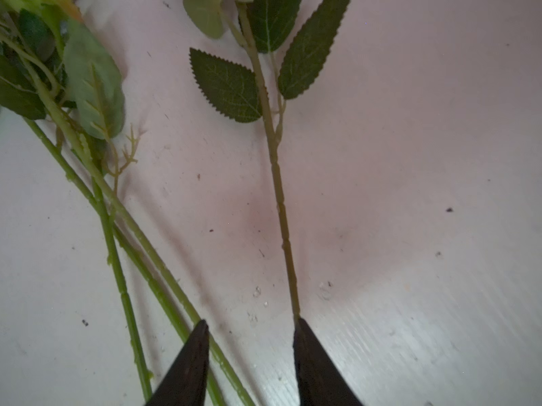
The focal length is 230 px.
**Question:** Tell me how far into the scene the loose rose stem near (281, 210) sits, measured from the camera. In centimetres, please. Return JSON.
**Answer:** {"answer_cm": 13.3}

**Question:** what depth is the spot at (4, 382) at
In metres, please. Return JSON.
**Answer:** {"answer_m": 0.154}

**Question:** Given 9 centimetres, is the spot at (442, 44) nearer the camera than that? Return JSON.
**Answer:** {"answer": false}

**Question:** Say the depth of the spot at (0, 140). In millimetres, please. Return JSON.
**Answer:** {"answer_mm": 159}

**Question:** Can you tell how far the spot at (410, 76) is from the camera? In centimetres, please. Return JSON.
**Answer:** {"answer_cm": 12.7}

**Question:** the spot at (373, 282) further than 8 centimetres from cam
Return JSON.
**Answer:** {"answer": true}

